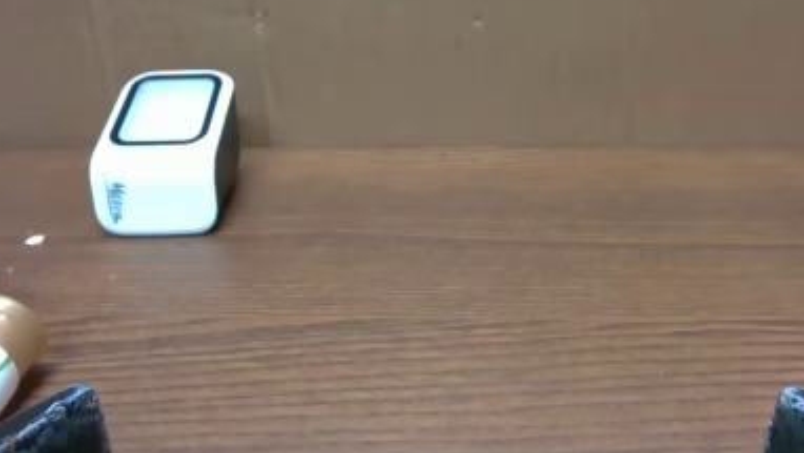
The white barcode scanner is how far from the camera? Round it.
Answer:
About 49 cm
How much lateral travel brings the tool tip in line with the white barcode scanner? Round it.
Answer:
Left: 19 cm
